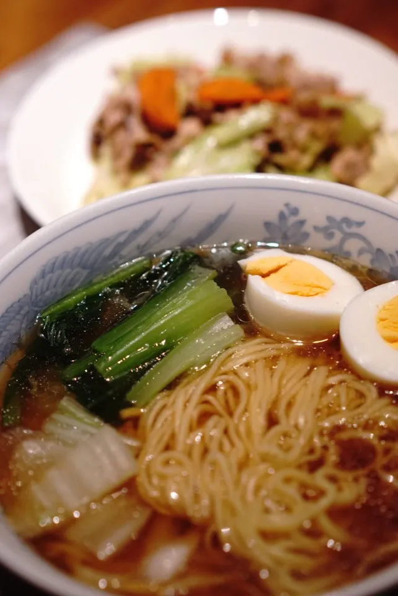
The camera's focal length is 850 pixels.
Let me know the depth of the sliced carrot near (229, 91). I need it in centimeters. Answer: 53.9 cm
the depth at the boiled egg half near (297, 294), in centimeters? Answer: 36.2 cm
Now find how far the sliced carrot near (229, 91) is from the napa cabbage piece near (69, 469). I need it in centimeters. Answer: 29.8 cm
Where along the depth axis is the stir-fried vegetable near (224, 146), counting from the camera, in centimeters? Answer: 53.0 cm
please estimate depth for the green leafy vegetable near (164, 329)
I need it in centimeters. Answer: 35.7 cm
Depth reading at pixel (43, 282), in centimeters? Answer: 35.1 cm
